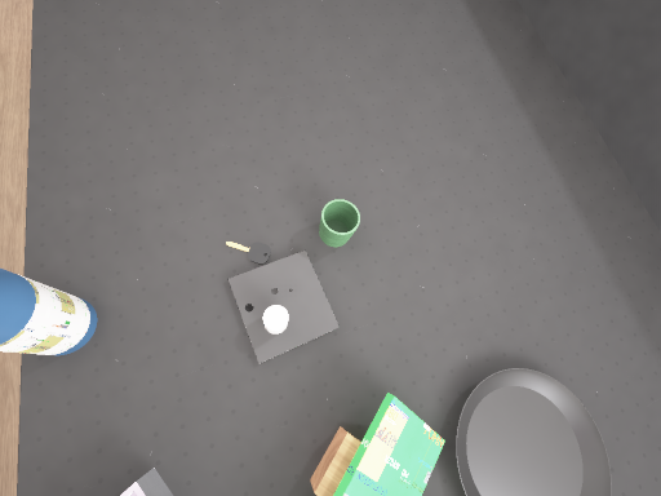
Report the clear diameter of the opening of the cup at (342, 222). approximately 4.2 cm
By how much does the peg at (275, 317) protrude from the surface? approximately 3.3 cm
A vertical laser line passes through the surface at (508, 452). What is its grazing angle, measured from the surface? approximately 90 degrees
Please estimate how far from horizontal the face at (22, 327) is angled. approximately 90 degrees
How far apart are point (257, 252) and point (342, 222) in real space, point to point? approximately 11.9 cm
